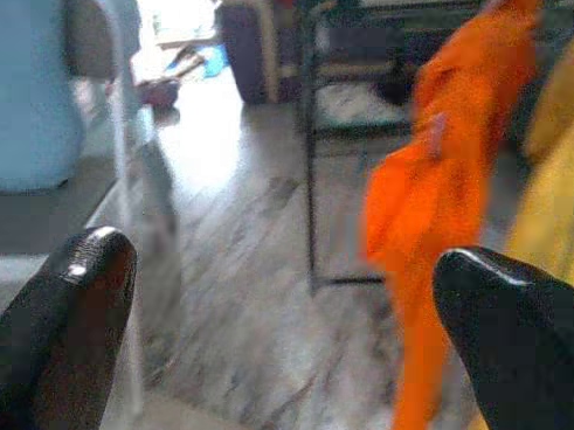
How far does the camera sit from pixel (x=345, y=335)?
1: 79.5 in
2: 56.2 in
3: 39.7 in
3
If you measured from the camera, would pixel (x=74, y=34) or pixel (x=540, y=374) be closer?
1: pixel (x=74, y=34)
2: pixel (x=540, y=374)
2
Along the viewing direction, how far away is pixel (x=269, y=274)?
1: 46.0 in
2: 22.3 in
1
Depth to pixel (x=341, y=382), please.
1: 74.2 in
2: 17.8 in
3: 151.5 in
4: 36.3 in
4
Distance from camera to pixel (x=550, y=418): does it exceed 2 in?
1: Yes
2: No
1
What depth would a depth sensor at the camera report for pixel (x=567, y=381)?
1: 1.8 in
2: 2.6 in
3: 1.2 in
4: 0.8 in
2
I need the actual distance from pixel (x=74, y=34) to pixel (x=567, y=381), not the on-screen one.
1: 6.4 in
2: 19.9 in
3: 35.2 in
4: 11.3 in
3
